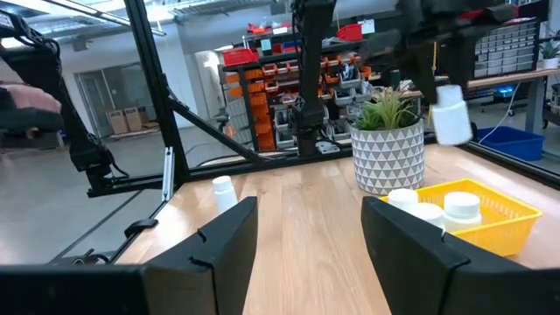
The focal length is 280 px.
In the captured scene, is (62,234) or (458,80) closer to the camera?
(458,80)

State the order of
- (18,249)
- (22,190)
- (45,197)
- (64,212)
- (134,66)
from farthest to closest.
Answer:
(134,66) → (22,190) → (45,197) → (64,212) → (18,249)

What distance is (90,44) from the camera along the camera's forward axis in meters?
4.706

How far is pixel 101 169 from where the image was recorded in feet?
2.585

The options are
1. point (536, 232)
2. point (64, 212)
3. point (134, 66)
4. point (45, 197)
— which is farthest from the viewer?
point (134, 66)

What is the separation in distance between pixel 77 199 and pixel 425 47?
13.233 ft

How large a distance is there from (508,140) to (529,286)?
3.217 meters

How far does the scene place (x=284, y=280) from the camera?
0.357 m

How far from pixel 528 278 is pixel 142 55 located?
31.36 inches

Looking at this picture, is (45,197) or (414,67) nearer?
(414,67)

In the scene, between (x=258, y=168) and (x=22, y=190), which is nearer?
(x=258, y=168)

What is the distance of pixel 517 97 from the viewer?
327.7cm

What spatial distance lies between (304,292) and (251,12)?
5189 mm

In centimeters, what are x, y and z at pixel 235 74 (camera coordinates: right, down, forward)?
(-41.6, -74.2, 249.0)

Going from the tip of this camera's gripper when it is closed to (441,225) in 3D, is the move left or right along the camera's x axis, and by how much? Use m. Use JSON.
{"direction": "right", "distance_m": 0.171}

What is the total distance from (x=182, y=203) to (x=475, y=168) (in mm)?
637

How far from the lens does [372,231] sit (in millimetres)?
94

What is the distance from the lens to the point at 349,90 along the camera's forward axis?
215.9 cm

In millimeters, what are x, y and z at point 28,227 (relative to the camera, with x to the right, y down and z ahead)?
(-2532, 678, 2778)

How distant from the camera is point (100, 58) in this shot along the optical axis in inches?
187.19

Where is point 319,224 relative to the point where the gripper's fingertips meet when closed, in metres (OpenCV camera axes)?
(0.051, 0.091, 0.360)

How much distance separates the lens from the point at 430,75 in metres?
0.361

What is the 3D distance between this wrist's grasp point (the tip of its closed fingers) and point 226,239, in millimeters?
47

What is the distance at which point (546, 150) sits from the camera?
2631 millimetres

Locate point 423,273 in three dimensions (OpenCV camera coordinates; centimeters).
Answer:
(3.3, 2.7, 6.7)

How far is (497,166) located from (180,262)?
26.52 inches

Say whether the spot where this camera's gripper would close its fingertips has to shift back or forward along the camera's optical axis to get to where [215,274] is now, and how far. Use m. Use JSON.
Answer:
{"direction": "back", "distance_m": 0.050}
